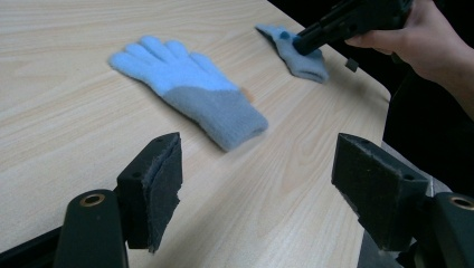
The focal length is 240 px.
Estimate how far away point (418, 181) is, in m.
0.066
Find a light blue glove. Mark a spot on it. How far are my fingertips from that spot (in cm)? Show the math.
Where the fingertips would meet: at (257, 150), depth ≈ 11.4 cm
Light blue glove: at (306, 67), depth ≈ 31.2 cm
Forward = object depth - fingertip depth = 31.2 - 11.4 = 19.8 cm
Right of the fingertips ≈ 8.0 cm
Down from the fingertips ≈ -9.3 cm
Total distance = √(forward² + right² + down²) = √(19.8² + 8.0² + (-9.3)²) = 23.3 cm
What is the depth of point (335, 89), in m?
0.336
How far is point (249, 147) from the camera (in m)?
0.197
